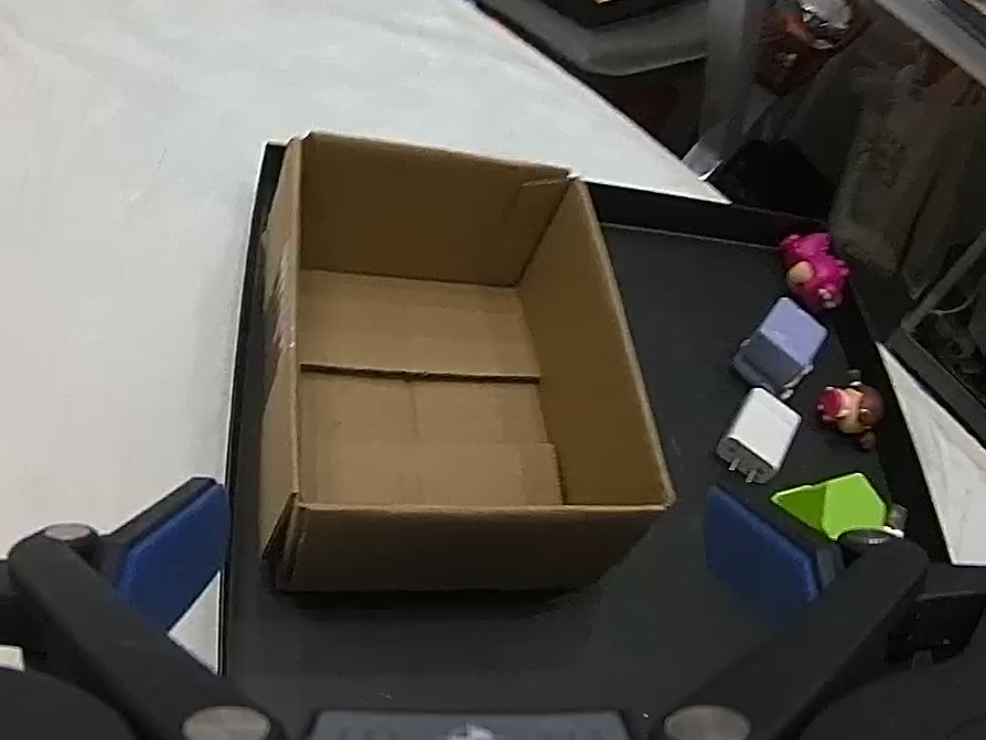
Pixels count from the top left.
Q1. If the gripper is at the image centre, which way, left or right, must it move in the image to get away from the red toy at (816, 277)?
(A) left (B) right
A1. (A)

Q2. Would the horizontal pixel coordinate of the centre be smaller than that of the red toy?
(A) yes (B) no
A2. (A)

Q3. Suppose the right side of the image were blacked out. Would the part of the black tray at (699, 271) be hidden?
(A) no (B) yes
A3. (B)

